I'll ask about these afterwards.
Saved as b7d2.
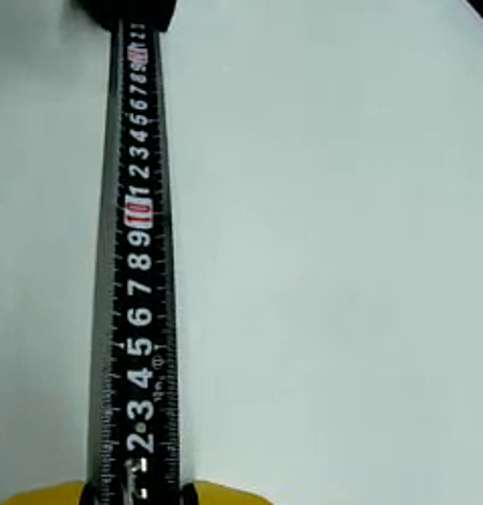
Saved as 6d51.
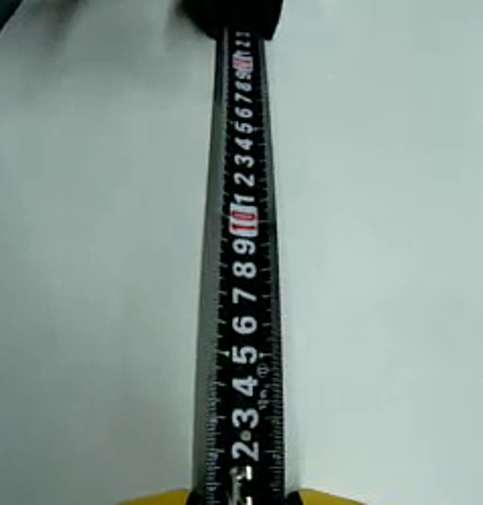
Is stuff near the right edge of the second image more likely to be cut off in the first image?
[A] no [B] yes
A
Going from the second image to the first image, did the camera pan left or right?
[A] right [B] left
A
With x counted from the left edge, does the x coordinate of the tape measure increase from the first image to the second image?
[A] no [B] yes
B
